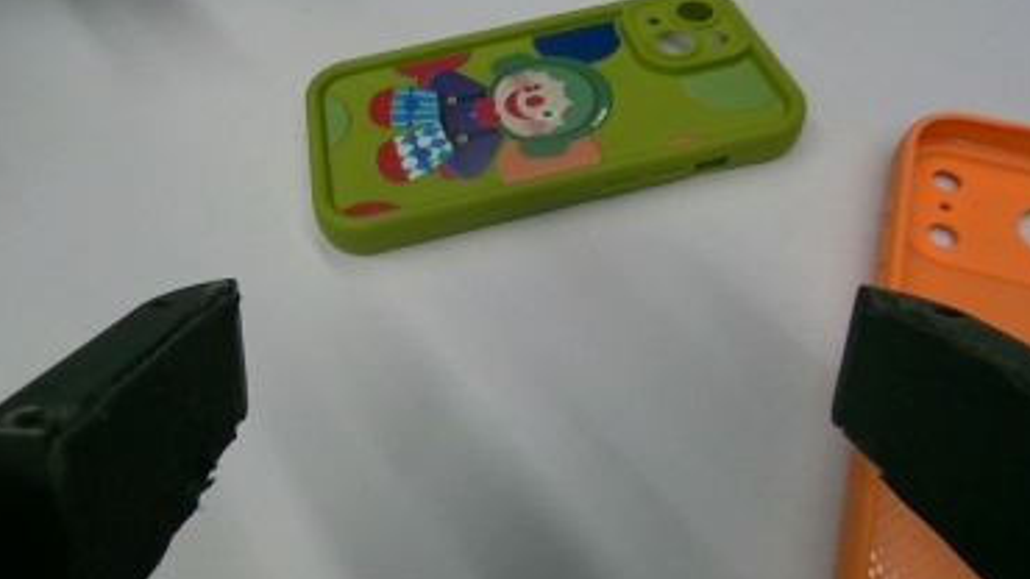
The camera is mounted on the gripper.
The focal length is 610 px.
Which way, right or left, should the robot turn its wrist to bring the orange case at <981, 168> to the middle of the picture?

right

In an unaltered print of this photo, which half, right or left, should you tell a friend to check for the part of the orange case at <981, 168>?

right

